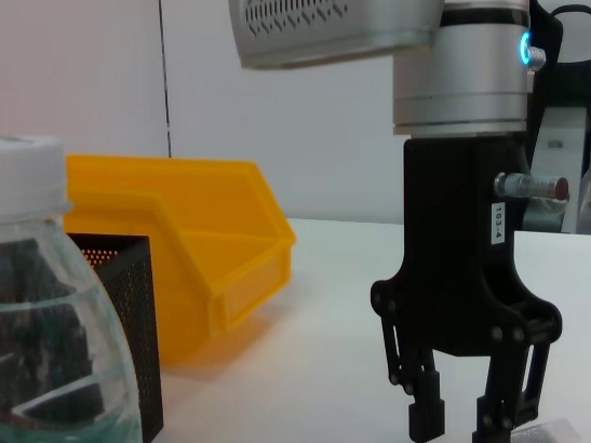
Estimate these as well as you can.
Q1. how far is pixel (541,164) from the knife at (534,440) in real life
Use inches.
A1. 83.8 in

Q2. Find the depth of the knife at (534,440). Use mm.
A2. 328 mm

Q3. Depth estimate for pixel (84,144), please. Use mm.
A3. 718 mm

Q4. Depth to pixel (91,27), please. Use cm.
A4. 71.6 cm

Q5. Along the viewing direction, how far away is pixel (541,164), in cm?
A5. 230.4 cm

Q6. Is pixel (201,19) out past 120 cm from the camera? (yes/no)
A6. no

